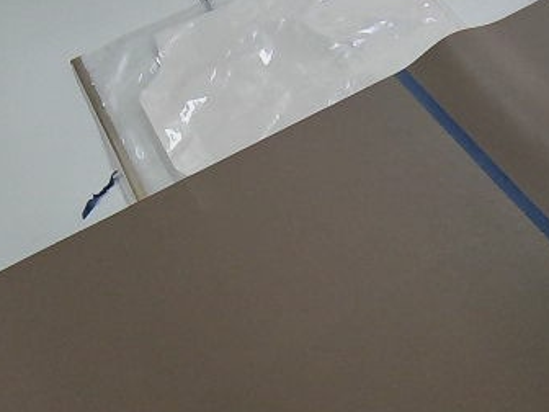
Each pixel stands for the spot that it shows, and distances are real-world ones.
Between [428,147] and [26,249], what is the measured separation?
1.207ft

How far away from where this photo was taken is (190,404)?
0.473 meters

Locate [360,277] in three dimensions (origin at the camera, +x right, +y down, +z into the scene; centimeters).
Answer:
(5.8, 4.8, 51.0)

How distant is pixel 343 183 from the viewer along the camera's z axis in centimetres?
55.7

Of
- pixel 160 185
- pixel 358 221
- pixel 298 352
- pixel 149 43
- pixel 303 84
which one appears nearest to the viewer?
pixel 298 352

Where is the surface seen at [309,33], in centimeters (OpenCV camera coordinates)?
(3.7, -17.8, 80.8)

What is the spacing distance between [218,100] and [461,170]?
298 mm

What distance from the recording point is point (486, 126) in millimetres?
570

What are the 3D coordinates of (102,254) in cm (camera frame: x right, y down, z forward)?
(-12.3, 3.5, 55.0)

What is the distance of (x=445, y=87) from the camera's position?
0.597 m

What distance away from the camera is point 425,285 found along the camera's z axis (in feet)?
1.640

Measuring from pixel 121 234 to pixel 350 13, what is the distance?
0.392 metres

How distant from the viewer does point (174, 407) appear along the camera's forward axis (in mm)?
473

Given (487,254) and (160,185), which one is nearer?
(487,254)

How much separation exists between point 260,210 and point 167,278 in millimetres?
83

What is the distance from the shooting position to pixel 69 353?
506mm

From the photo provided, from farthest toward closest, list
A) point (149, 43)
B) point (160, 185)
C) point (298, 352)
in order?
point (149, 43) > point (160, 185) > point (298, 352)

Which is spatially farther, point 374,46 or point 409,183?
point 374,46

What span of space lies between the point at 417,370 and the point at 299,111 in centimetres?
34.5

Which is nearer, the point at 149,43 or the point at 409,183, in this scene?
the point at 409,183

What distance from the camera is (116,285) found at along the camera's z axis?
53.3 cm

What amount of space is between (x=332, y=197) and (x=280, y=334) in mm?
114

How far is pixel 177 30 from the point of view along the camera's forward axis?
32.85 inches
